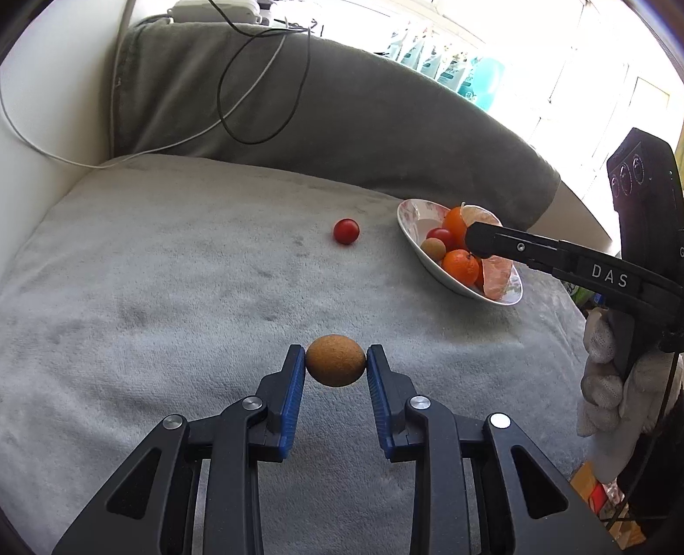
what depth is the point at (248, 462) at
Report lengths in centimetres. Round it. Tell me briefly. The depth is 6 cm.
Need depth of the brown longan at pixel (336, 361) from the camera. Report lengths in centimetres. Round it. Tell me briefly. The depth is 11 cm.
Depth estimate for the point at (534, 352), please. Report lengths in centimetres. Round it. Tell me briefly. About 24 cm.
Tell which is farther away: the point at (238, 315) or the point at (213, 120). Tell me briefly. That's the point at (213, 120).
